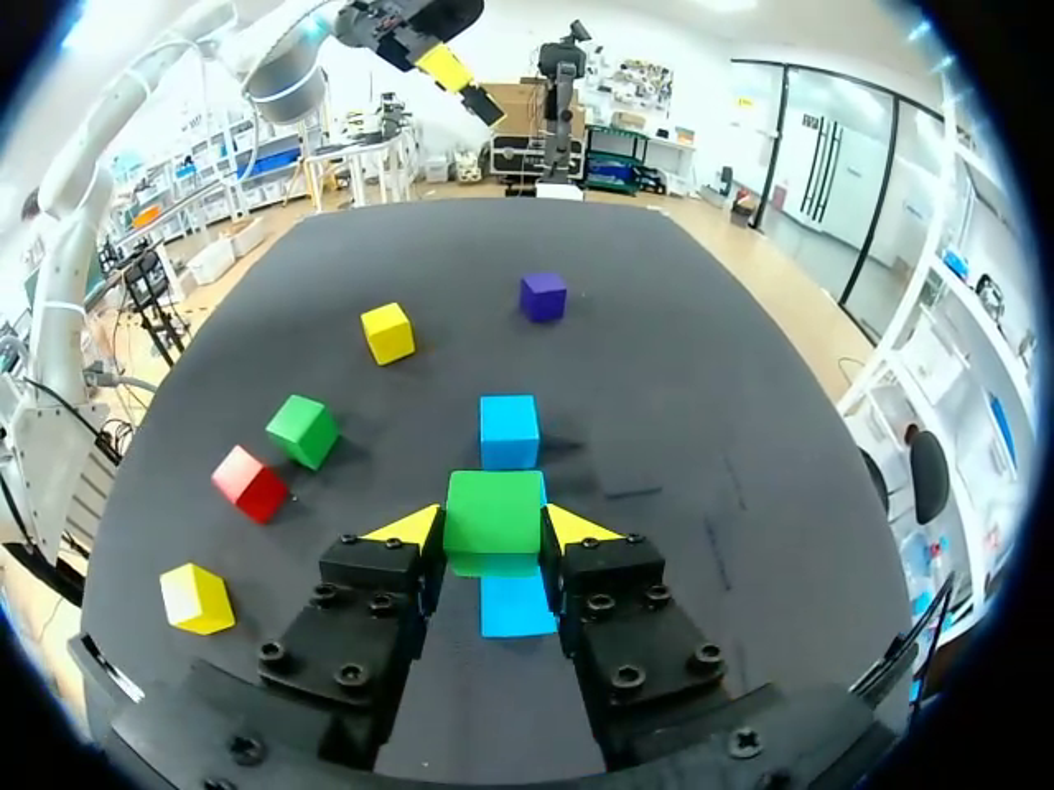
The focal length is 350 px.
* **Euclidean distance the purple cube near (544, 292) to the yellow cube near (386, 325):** 4.9 inches
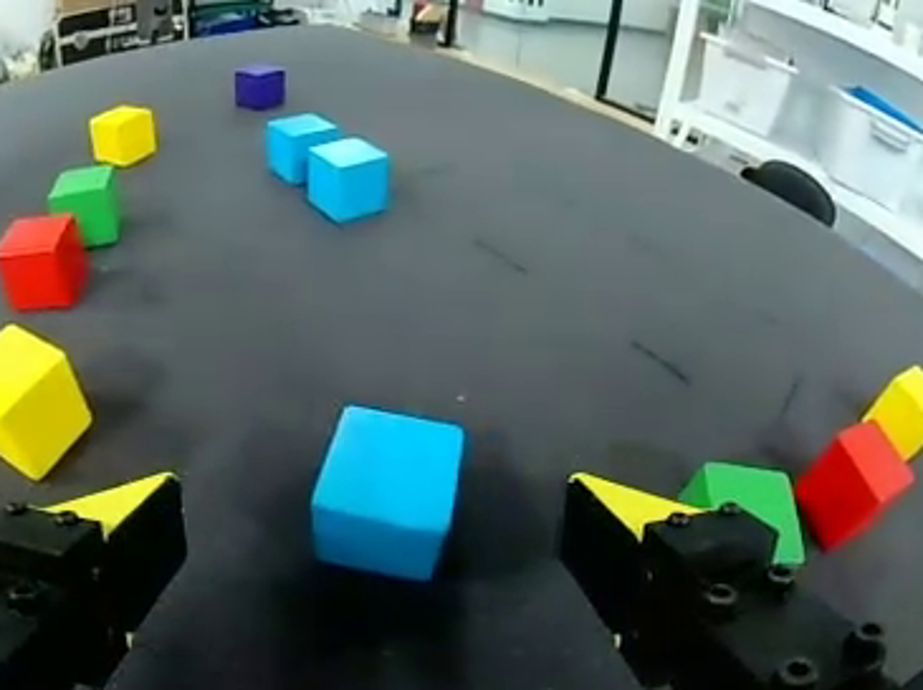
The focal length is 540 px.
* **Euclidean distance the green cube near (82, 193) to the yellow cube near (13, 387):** 4.9 inches
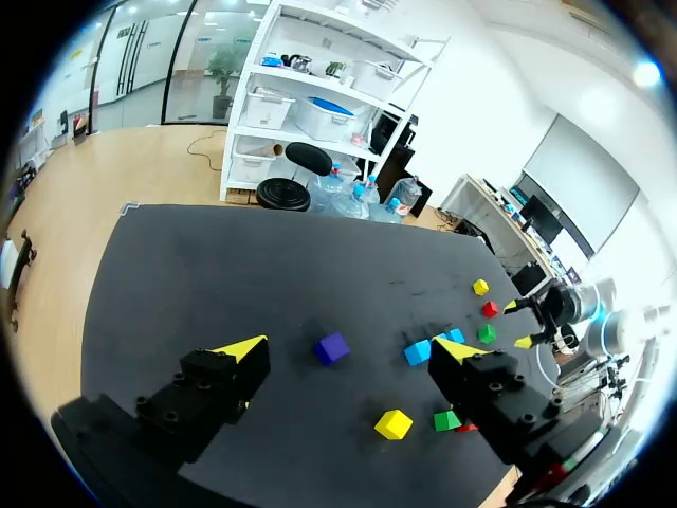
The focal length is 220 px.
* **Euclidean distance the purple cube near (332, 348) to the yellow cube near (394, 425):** 5.0 inches
